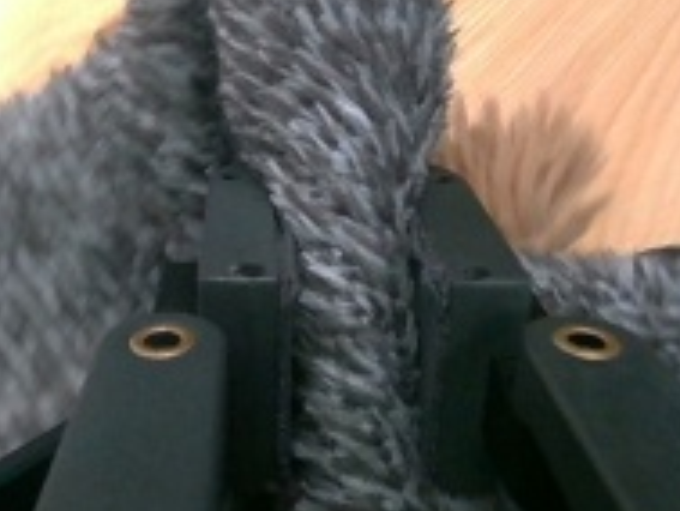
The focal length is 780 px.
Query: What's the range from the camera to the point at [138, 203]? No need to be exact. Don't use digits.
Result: thirteen centimetres
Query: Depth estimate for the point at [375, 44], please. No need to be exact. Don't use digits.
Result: ten centimetres
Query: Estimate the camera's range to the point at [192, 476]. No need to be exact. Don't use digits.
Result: six centimetres
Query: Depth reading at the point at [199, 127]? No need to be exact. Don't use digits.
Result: twelve centimetres
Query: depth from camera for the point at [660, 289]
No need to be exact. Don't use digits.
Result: eleven centimetres
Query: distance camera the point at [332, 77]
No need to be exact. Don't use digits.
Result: ten centimetres
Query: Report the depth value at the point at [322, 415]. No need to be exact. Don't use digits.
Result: nine centimetres
